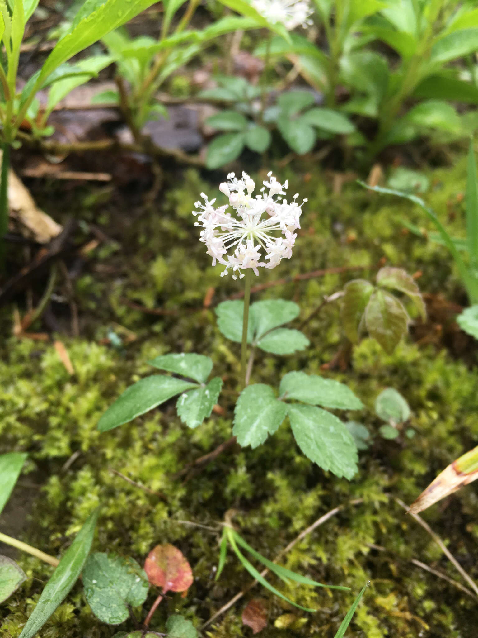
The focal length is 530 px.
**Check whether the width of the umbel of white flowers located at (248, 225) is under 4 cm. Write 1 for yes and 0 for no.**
1

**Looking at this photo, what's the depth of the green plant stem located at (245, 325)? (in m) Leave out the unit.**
0.120

